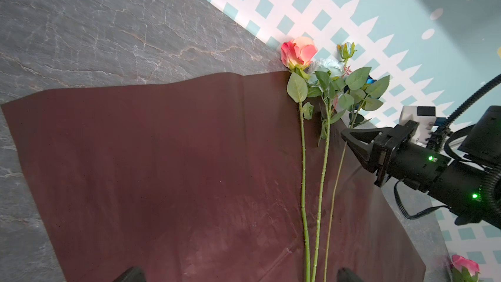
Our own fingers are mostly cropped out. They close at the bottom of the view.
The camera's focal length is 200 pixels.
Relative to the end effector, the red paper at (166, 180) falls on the left.
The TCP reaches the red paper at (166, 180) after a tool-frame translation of 3.2 inches left, 1.1 inches down and 5.4 inches forward.
